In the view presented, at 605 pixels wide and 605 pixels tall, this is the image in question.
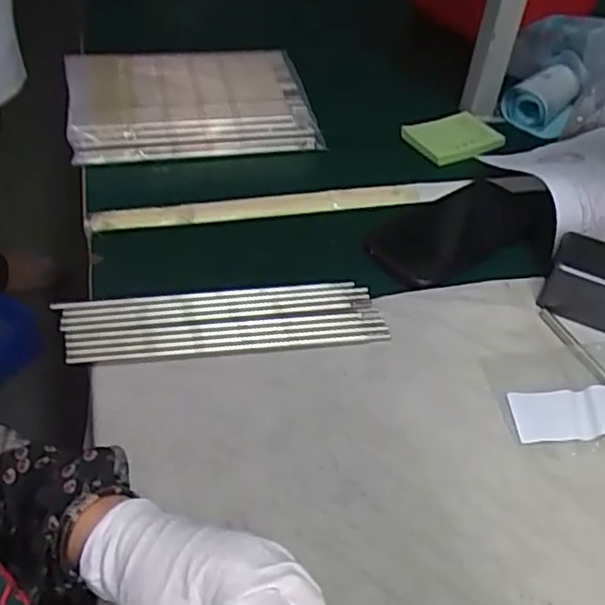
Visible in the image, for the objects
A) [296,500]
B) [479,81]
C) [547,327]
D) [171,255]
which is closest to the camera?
[296,500]

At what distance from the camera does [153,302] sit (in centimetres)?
52.6

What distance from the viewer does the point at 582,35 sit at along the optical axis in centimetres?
80.3

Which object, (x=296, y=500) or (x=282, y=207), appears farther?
(x=282, y=207)

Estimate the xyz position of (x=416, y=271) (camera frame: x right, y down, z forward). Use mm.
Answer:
(99, -27, 581)

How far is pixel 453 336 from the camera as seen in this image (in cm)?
52.8

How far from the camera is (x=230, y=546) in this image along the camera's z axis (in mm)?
337

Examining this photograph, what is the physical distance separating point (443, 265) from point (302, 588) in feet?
1.114

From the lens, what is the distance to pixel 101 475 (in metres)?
0.381

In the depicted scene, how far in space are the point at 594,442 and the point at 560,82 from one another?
0.551 meters

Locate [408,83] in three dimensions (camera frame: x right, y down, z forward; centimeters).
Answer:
(16.9, -35.0, 107.4)

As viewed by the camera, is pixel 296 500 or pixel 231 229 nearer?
pixel 296 500

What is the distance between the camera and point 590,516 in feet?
1.391

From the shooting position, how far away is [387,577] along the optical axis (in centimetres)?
38.7

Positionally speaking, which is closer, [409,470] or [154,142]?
[409,470]

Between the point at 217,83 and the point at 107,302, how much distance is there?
1.184ft

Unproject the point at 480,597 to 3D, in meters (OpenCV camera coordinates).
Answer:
(0.103, 0.169, 0.383)

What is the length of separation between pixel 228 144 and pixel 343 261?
0.750 feet

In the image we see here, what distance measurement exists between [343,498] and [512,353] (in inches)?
7.41

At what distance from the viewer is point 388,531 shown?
0.407m

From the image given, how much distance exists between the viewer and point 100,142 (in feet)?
2.248

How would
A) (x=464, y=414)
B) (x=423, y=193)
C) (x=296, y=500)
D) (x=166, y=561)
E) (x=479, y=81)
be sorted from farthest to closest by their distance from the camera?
1. (x=479, y=81)
2. (x=423, y=193)
3. (x=464, y=414)
4. (x=296, y=500)
5. (x=166, y=561)

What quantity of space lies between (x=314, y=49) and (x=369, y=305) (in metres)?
0.725
